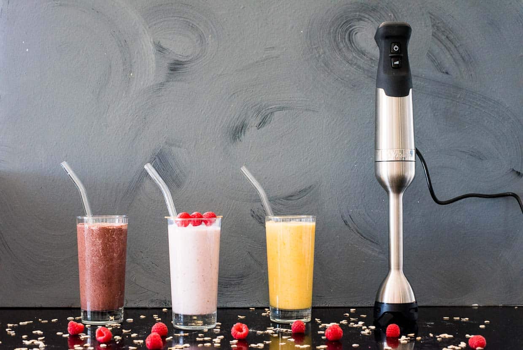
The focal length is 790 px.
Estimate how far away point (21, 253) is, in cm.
114.4
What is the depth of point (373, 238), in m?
1.156
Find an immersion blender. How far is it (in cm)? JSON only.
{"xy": [394, 162], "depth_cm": 103.3}
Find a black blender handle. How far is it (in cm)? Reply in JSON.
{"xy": [394, 58], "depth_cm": 104.0}
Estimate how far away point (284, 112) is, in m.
1.162
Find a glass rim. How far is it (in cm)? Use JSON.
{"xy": [192, 218], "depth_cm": 101.1}
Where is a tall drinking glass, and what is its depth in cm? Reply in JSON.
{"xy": [194, 271], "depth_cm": 101.3}
